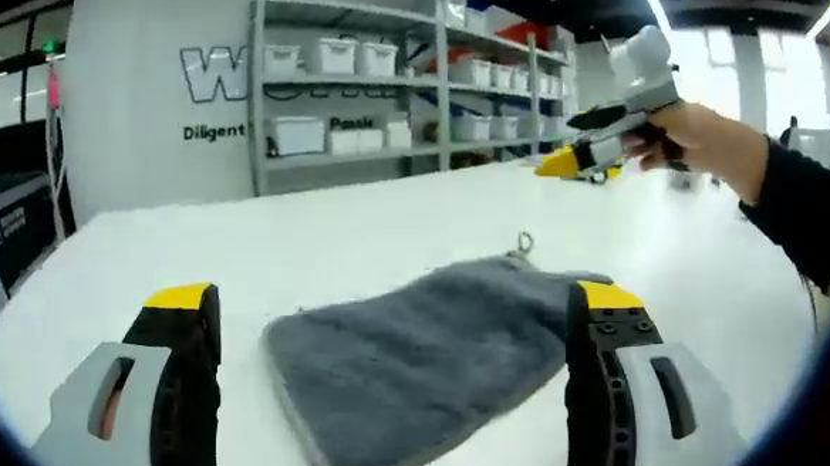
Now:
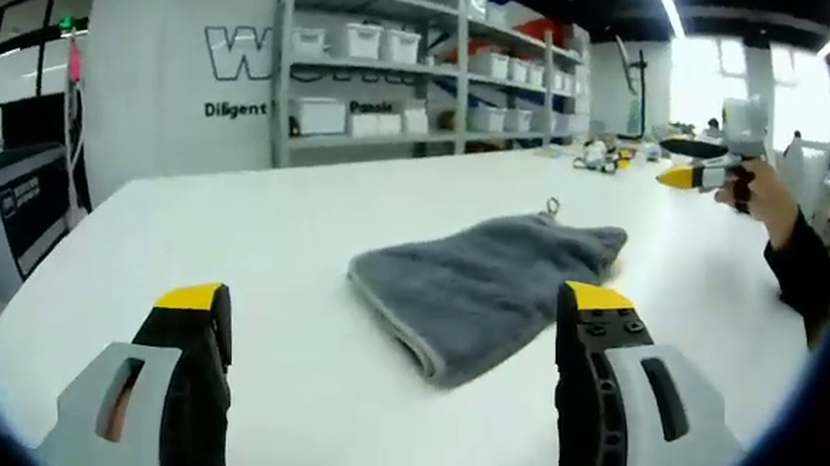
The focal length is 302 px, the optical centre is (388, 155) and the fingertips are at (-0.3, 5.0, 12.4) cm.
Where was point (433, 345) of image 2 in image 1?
[322, 450]
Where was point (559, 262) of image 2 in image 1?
[518, 331]
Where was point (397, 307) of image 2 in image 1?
[298, 392]
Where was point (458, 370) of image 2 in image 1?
out of view
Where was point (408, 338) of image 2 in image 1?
[300, 435]
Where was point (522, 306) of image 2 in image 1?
[451, 404]
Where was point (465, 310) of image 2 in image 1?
[383, 401]
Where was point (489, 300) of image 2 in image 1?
[415, 391]
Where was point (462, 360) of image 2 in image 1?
out of view
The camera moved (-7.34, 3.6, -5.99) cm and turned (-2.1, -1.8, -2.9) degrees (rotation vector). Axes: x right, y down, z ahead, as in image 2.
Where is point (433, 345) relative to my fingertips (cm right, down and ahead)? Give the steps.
Same point in image 1: (322, 450)
Lens distortion: too large to triangulate
Depth ~ 17.5 cm
Right of the camera ~ 3.1 cm
Down from the camera ~ 13.0 cm
From the fingertips = (right, down, depth) - fingertips = (3.1, 13.0, 17.5) - (-0.3, 5.0, 12.4) = (3.4, 8.0, 5.1) cm
Would the fingertips close on that exact spot? no
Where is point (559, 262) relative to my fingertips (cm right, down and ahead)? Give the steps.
Same point in image 1: (518, 331)
Lens distortion: too large to triangulate
Depth ~ 27.9 cm
Right of the camera ~ 18.8 cm
Down from the camera ~ 11.7 cm
From the fingertips = (right, down, depth) - fingertips = (18.8, 11.7, 27.9) - (-0.3, 5.0, 12.4) = (19.1, 6.7, 15.5) cm
Would the fingertips close on that exact spot? no
